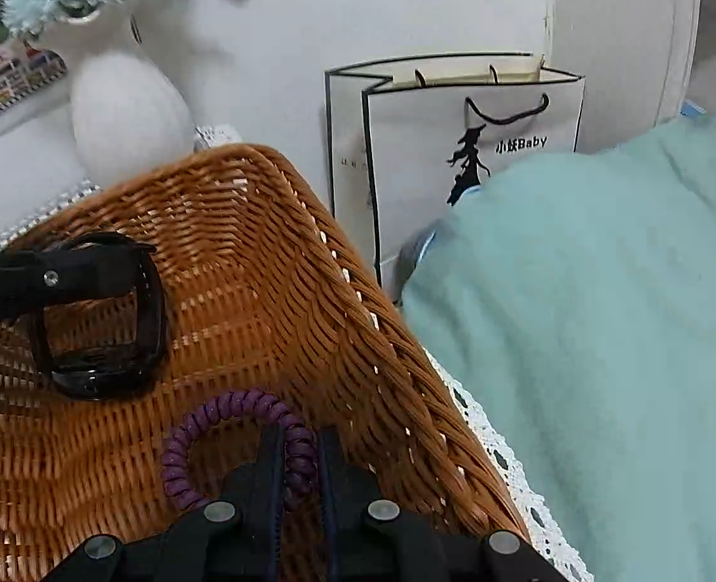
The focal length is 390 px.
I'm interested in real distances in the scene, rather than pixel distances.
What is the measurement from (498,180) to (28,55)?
0.386m

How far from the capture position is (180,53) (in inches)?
11.47

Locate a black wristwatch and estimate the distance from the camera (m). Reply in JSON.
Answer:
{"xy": [98, 327], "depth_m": 0.168}

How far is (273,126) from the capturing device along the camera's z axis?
391mm

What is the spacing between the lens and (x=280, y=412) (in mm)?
127

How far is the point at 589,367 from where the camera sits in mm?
156

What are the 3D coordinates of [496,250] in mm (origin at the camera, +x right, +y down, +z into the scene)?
(69, -21, 186)

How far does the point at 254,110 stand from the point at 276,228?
0.263 m

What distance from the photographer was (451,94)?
1.094 ft

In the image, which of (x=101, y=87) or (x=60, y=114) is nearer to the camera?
(x=101, y=87)

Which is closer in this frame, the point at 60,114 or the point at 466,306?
the point at 466,306

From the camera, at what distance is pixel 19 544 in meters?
0.086

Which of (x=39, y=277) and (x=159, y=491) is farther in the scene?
(x=159, y=491)

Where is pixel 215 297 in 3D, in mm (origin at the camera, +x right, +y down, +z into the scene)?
(-73, 3, 193)

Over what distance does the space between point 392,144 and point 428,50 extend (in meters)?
0.173

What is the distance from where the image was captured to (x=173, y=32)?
0.273 meters

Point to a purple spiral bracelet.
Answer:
(231, 409)

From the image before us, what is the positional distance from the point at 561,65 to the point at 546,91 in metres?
0.190

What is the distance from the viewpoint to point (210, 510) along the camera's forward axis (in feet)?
0.227
